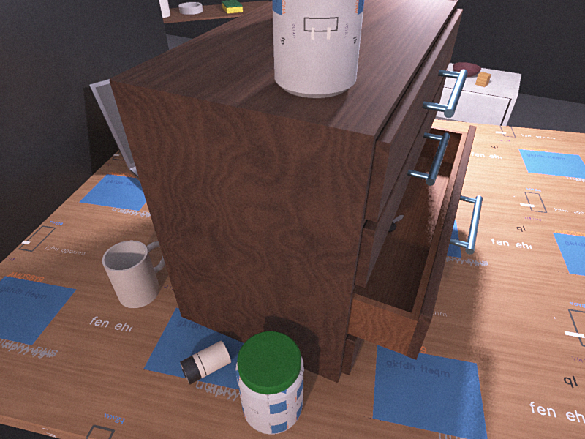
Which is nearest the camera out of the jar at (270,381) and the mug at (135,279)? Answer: the jar
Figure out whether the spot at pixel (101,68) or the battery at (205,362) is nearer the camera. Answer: the battery at (205,362)
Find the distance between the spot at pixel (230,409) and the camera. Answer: 51.9 cm
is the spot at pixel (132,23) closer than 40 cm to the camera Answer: nope
